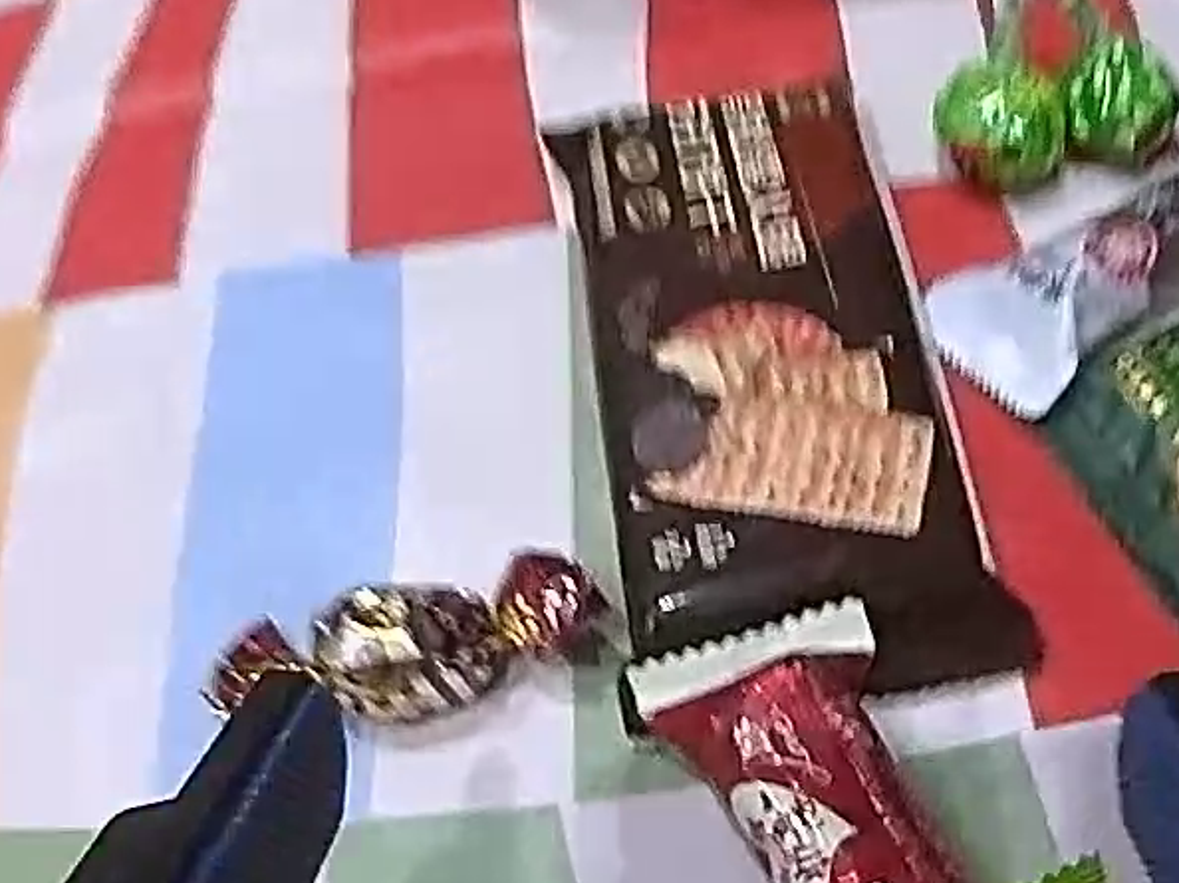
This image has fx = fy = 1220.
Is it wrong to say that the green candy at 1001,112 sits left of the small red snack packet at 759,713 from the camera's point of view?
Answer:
Yes
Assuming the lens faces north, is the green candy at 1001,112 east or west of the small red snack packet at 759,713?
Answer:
East
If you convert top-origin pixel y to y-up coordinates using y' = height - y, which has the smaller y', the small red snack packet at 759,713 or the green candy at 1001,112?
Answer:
The small red snack packet
